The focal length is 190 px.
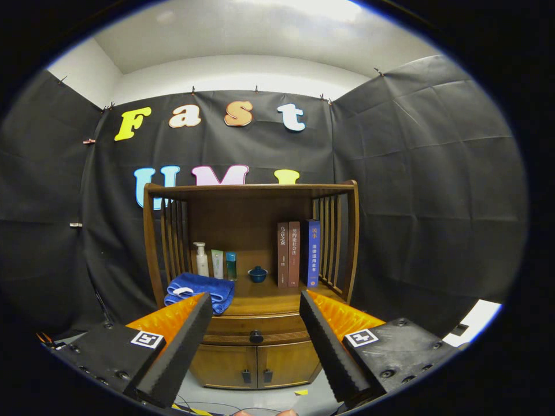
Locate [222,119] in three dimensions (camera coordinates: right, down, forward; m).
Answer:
(-0.359, -0.706, 1.141)

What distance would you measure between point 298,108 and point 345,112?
1.224 ft

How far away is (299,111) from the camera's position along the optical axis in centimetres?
129.0

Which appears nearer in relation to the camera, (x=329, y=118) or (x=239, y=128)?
(x=239, y=128)

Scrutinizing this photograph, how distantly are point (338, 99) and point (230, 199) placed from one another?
1355 mm

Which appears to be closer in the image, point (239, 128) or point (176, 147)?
point (176, 147)

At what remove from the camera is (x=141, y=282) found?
93.3 cm

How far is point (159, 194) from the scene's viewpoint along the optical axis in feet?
1.462

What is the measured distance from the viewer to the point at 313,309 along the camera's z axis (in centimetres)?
11.0

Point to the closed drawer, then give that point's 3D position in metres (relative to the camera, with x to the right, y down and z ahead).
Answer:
[256, 331], at (-0.047, 0.388, 0.413)

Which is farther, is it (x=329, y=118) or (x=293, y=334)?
(x=329, y=118)

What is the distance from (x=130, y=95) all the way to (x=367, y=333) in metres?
2.008

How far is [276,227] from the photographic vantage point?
0.799 m

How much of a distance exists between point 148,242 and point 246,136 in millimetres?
1022

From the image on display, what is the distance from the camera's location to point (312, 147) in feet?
4.159

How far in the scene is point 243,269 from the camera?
76.6 centimetres

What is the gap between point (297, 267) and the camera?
636 mm

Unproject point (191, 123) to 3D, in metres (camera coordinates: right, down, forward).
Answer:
(-0.568, -0.674, 1.084)
